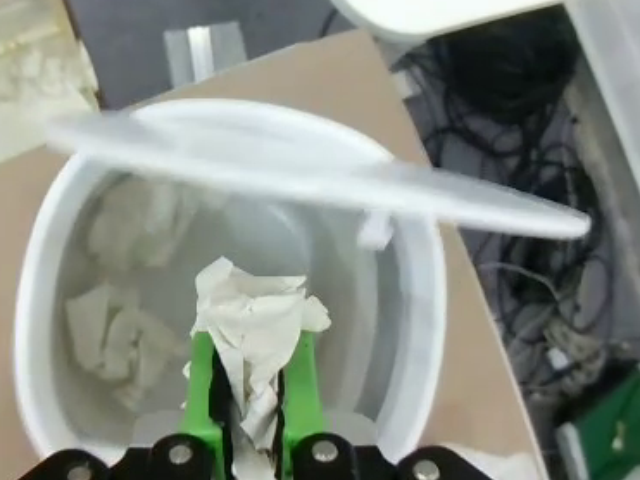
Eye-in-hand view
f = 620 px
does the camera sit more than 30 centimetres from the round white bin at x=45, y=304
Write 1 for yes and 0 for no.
0
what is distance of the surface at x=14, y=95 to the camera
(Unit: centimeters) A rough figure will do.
101
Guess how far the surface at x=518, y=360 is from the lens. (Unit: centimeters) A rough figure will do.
137
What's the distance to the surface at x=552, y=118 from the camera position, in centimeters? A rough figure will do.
145
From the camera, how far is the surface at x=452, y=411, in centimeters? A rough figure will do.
35
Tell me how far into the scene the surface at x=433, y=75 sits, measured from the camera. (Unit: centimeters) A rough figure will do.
136
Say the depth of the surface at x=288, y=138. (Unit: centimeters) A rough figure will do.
19
